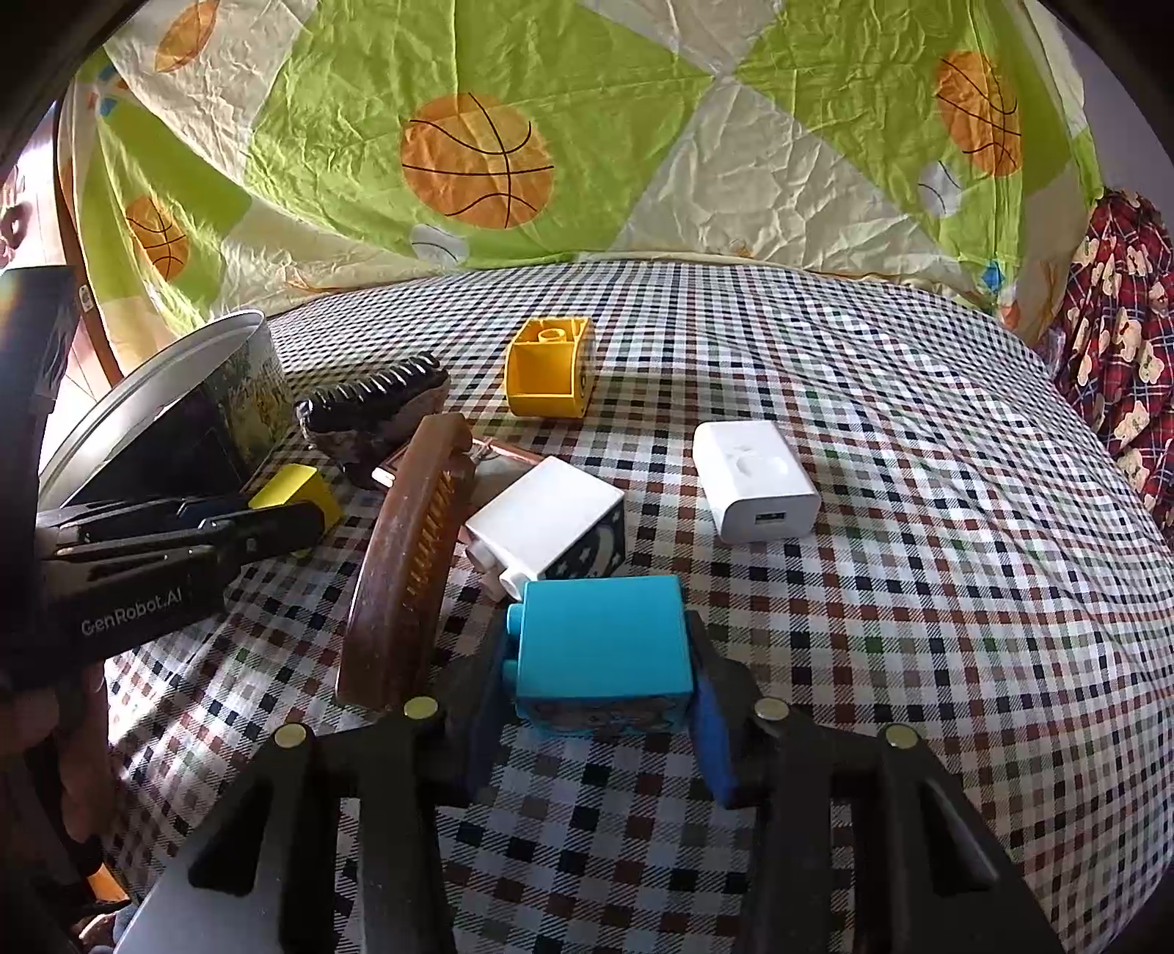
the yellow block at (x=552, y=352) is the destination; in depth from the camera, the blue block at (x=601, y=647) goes farther
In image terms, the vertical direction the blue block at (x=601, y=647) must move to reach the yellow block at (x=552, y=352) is up.
